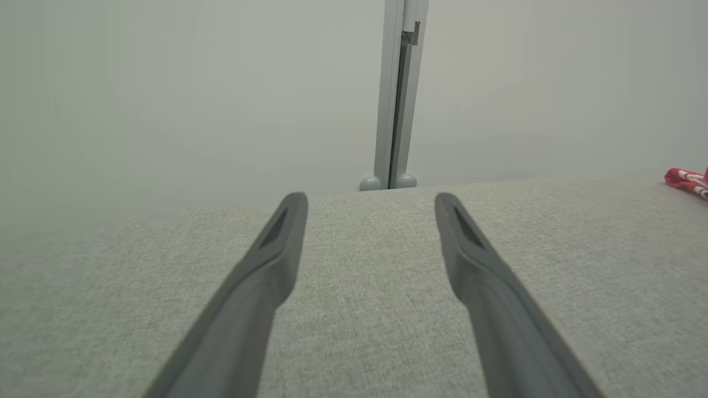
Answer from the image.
Query: For this image, determine the depth of the spot at 346,102. Report lengths in centimetres.
Result: Estimated at 55 centimetres.
Query: does the spot at 51,197 sit further than 120 centimetres away from the lens
Answer yes or no.
Result: no
Query: What's the camera depth reading for the spot at 156,139? Report lengths in centimetres.
Result: Somewhere near 53 centimetres.
Query: the depth at the spot at 493,336? Report lengths in centimetres.
Result: Depth: 6 centimetres.
Query: From the camera, how far is the spot at 76,210? Report lengths in centimetres.
Result: Estimated at 56 centimetres.
Query: please estimate depth for the spot at 542,58
Report lengths in centimetres.
Result: Around 57 centimetres.
Query: How far from the camera would you say the spot at 348,136 is? Report lengths in centimetres.
Result: About 58 centimetres.
